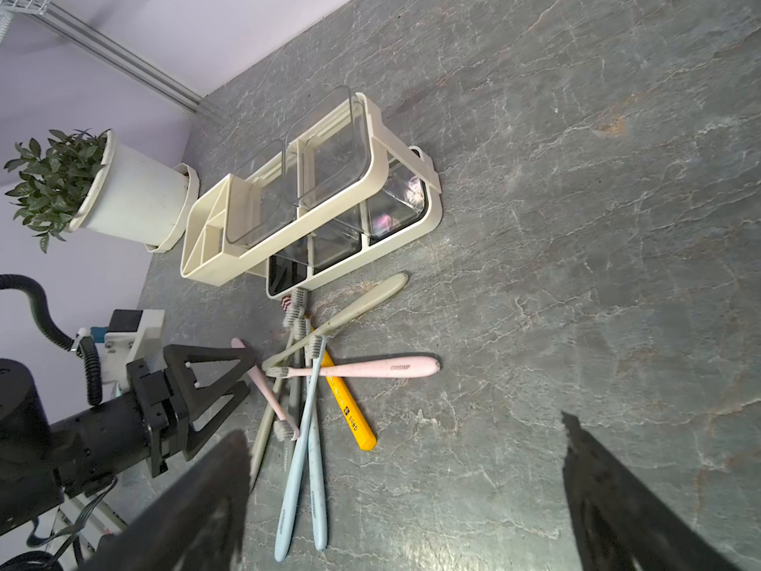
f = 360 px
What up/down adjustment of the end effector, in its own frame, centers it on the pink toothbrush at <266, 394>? Move 20.5 cm down.
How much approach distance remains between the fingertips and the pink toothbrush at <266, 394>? I'd say 20.7 cm.
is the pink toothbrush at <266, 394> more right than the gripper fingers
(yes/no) No.
